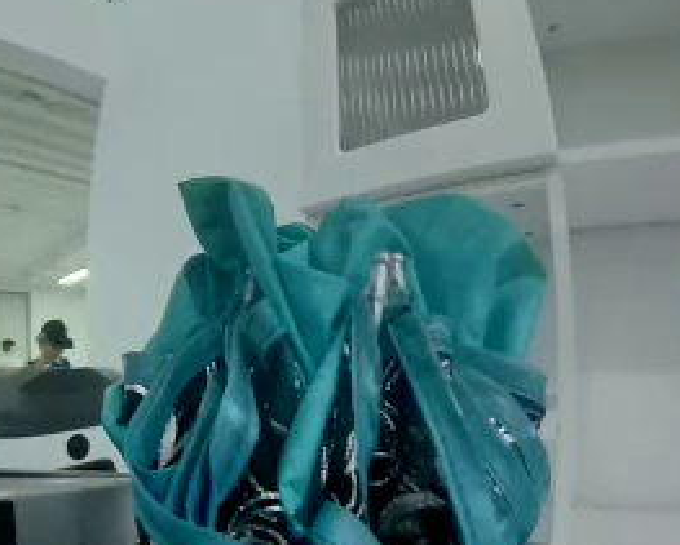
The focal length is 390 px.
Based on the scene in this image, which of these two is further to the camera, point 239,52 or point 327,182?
point 239,52

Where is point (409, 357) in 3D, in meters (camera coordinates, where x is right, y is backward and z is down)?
(0.014, -0.074, 0.016)

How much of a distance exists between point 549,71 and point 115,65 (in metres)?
1.872

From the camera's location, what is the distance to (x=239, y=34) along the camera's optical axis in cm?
109.9

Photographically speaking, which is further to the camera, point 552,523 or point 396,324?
point 552,523

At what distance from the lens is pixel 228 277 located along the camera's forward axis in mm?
91

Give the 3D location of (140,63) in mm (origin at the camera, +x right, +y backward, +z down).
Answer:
(-815, -1474, -893)

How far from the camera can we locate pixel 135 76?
1478 millimetres

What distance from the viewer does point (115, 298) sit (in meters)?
1.308

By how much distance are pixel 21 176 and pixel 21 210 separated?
75.3cm

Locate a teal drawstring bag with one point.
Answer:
(324, 450)

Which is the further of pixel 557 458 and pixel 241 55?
pixel 241 55

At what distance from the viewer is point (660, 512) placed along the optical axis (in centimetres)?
40.9

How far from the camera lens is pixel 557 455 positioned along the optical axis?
318mm

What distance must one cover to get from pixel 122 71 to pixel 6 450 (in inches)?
64.59

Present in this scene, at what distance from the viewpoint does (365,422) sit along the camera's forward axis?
72 mm

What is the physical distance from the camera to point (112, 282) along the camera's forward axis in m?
1.330

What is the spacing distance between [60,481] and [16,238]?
4.798 meters
